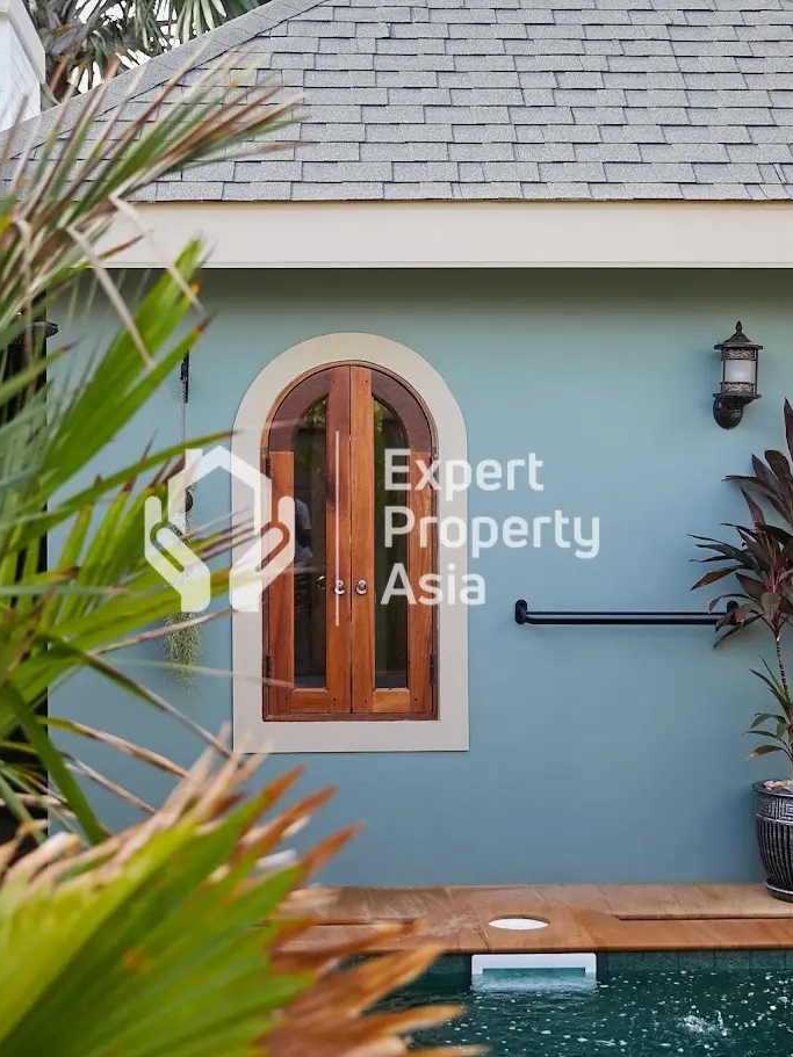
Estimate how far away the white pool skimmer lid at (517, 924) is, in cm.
552.7
